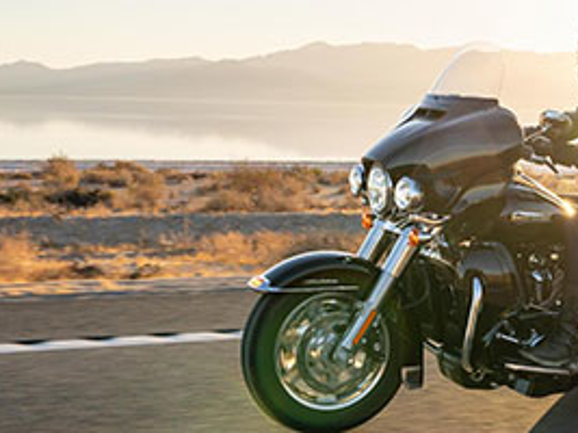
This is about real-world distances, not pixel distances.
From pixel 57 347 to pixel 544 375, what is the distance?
9.90ft

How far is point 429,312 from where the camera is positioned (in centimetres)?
574

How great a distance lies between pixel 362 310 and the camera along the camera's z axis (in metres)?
5.63

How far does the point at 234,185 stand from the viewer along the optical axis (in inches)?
1437

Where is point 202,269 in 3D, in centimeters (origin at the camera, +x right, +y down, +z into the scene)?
(-87, 54, 1588)

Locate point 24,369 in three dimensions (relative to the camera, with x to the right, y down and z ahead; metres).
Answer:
(-1.21, 0.70, 7.25)

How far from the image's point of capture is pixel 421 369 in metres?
5.83

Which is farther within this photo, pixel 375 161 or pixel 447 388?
pixel 447 388

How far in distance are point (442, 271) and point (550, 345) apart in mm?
494

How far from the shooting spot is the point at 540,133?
6.09m

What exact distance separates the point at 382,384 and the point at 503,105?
1129 mm

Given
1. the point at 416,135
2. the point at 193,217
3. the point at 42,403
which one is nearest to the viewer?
the point at 416,135

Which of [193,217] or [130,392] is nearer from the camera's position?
[130,392]

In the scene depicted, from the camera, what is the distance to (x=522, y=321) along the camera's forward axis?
5.73 metres

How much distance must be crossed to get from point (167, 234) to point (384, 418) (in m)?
16.8

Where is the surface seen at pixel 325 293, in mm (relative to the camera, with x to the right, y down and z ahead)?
(133, 275, 5604)

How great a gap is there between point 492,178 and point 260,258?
11.4 m

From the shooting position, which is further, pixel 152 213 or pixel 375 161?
pixel 152 213

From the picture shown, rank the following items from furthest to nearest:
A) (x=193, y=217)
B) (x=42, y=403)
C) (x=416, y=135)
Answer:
(x=193, y=217) → (x=42, y=403) → (x=416, y=135)

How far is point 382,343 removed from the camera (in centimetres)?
580

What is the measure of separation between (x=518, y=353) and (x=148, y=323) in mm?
3484

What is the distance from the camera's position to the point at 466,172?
18.0 feet

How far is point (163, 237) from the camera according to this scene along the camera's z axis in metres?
21.3
